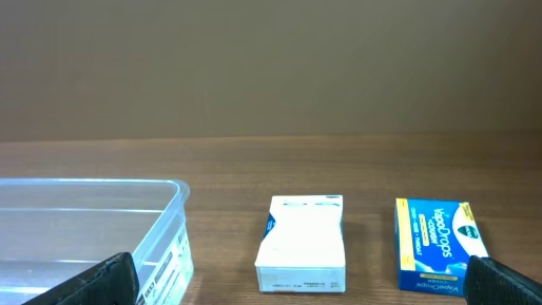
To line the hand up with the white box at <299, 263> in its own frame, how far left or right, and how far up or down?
10 mm to the left, 146 mm down.
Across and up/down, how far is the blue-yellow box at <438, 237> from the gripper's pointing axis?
123 mm to the right, 149 mm down.
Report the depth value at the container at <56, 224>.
346 mm.
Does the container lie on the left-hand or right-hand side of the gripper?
Left.
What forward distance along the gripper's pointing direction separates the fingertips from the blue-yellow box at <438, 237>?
194 mm.
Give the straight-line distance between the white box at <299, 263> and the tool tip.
215 mm.
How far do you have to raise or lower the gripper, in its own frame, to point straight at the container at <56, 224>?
146 mm down.
